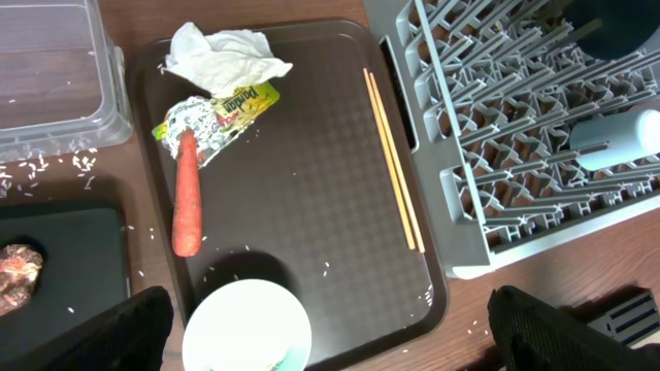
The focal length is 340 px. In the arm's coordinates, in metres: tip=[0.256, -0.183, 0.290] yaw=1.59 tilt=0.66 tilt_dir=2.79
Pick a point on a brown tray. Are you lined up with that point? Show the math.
Brown tray: at (299, 202)
Where the gripper would land, going straight down: (259, 254)
Gap right in the picture: about 0.043 m
Gap up in the picture: about 0.059 m
Picture right, in the arm's axes = (cos(yaw), sin(yaw)) = (cos(1.59), sin(1.59)) = (-0.019, 1.000)
Picture up, in the arm's axes = (-sin(yaw), cos(yaw)) = (-1.000, -0.019)
Move = gap right * picture right + gap up * picture up = 0.043 * (-0.019, 1.000) + 0.059 * (-1.000, -0.019) = (-0.060, 0.042) m
Goal = tip + move = (0.256, -0.183) + (-0.060, 0.042) = (0.196, -0.141) m
Distance to move = sqrt((-0.060)^2 + 0.042^2) = 0.073 m
Lined up (within 0.02 m)? 0.073 >= 0.02, so no
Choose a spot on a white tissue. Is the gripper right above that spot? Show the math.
White tissue: at (225, 61)
Where the gripper would land, going straight down: (259, 254)
Gap right in the picture: about -0.048 m
Gap up in the picture: about 0.210 m
Picture right, in the arm's axes = (cos(yaw), sin(yaw)) = (cos(1.59), sin(1.59)) = (-0.019, 1.000)
Picture up, in the arm's axes = (-sin(yaw), cos(yaw)) = (-1.000, -0.019)
Move = gap right * picture right + gap up * picture up = -0.048 * (-0.019, 1.000) + 0.210 * (-1.000, -0.019) = (-0.209, -0.052) m
Goal = tip + move = (0.256, -0.183) + (-0.209, -0.052) = (0.047, -0.235) m
Distance to move = sqrt((-0.209)^2 + (-0.052)^2) = 0.215 m
Lined up (within 0.02 m)? 0.215 >= 0.02, so no
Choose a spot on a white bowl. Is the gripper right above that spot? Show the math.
White bowl: at (249, 330)
Where the gripper would land, going straight down: (259, 254)
Gap right in the picture: about -0.009 m
Gap up in the picture: about -0.079 m
Picture right, in the arm's axes = (cos(yaw), sin(yaw)) = (cos(1.59), sin(1.59)) = (-0.019, 1.000)
Picture up, in the arm's axes = (-sin(yaw), cos(yaw)) = (-1.000, -0.019)
Move = gap right * picture right + gap up * picture up = -0.009 * (-0.019, 1.000) + (-0.079) * (-1.000, -0.019) = (0.079, -0.007) m
Goal = tip + move = (0.256, -0.183) + (0.079, -0.007) = (0.335, -0.190) m
Distance to move = sqrt(0.079^2 + (-0.007)^2) = 0.079 m
Lined up (within 0.02 m)? 0.079 >= 0.02, so no
